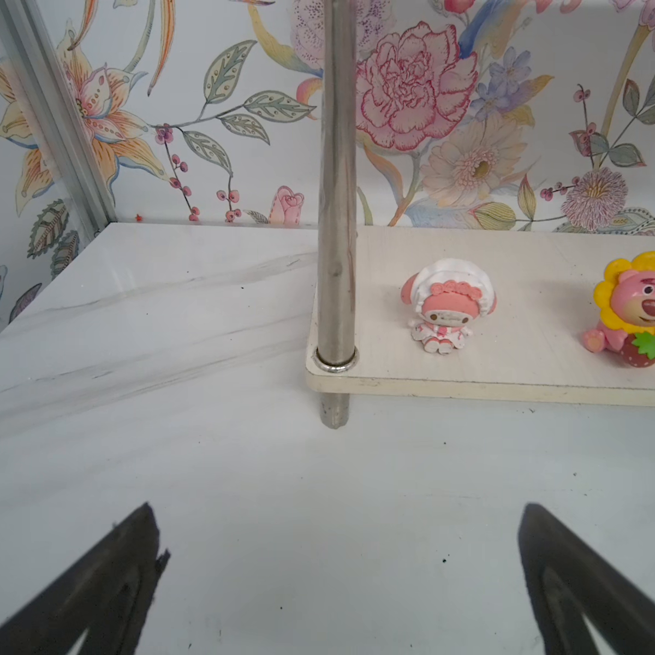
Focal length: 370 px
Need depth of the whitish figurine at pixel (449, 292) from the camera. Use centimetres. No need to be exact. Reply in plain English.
The z-distance from the camera to the whitish figurine at pixel (449, 292) is 22 centimetres.
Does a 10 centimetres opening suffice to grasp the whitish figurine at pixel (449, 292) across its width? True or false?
true
